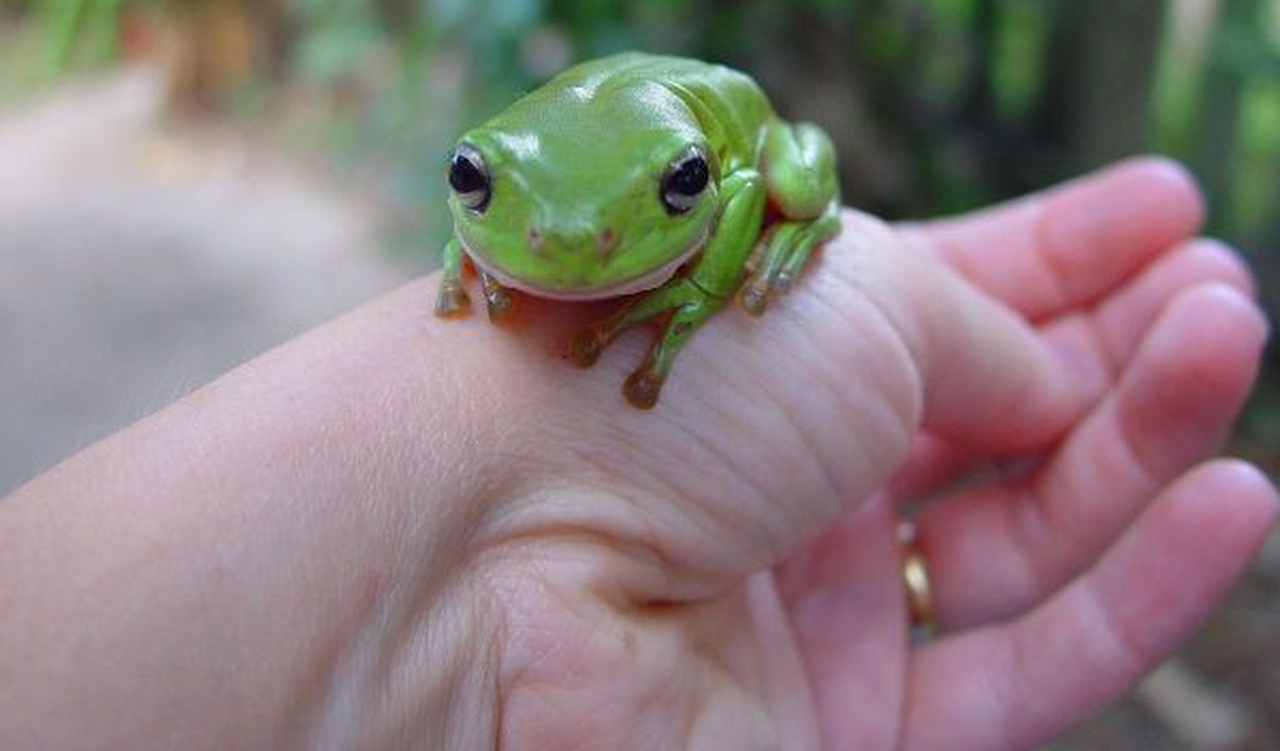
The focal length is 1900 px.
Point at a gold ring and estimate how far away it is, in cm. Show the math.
Pixel: (916, 583)
Opposite edges: (905, 521), (926, 636)
Size in the image = √((926 − 905)² + (636 − 521)²) = 117 px
Real size ≈ 1.7 cm
Distance from the camera = focal length × real size / size in the image = 1900 × 1.7 / 117 = 27.6 cm
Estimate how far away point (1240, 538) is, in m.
0.251
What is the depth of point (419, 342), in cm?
21.8
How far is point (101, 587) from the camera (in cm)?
18.8
